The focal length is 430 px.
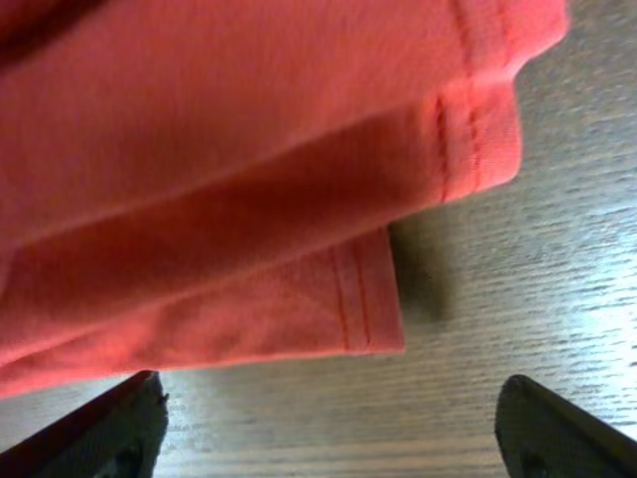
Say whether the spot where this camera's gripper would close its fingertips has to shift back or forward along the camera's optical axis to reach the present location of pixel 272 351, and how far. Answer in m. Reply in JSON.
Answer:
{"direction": "forward", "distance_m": 0.022}

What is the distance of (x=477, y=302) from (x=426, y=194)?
0.120ft

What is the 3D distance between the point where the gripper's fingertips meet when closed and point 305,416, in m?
0.042

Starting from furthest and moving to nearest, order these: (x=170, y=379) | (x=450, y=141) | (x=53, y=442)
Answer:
(x=170, y=379) > (x=450, y=141) > (x=53, y=442)

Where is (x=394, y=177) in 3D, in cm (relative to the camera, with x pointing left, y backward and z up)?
(-1.6, -8.7, 1.2)

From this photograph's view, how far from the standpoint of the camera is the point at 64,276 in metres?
0.106

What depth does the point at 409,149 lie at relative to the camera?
84 millimetres

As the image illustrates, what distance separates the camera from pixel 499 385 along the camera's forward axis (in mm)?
116

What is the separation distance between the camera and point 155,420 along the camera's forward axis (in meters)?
0.092

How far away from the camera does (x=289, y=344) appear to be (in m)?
0.115

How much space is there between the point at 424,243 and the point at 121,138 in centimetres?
6.9

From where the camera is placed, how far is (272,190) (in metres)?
0.092

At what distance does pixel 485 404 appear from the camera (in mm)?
119

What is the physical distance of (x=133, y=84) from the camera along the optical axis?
0.077 m

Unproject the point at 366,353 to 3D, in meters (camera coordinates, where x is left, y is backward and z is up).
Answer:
(-0.013, -0.112, -0.030)

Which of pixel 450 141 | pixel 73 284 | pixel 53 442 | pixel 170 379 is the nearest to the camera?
pixel 53 442

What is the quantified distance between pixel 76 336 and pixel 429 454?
10.7cm

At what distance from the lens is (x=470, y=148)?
0.273ft

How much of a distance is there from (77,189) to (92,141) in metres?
0.010

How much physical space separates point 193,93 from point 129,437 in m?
0.063

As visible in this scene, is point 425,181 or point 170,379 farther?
point 170,379

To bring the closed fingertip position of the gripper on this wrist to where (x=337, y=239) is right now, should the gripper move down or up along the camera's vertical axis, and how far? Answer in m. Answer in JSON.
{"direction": "up", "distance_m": 0.034}

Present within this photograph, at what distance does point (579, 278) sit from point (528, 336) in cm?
2.0

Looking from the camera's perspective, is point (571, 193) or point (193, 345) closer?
point (571, 193)

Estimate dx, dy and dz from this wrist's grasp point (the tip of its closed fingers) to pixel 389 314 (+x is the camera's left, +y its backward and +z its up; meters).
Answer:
(-0.015, -0.012, 0.016)

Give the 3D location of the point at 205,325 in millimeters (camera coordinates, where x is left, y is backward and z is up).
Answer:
(31, -119, -24)

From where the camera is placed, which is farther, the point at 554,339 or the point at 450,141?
the point at 554,339
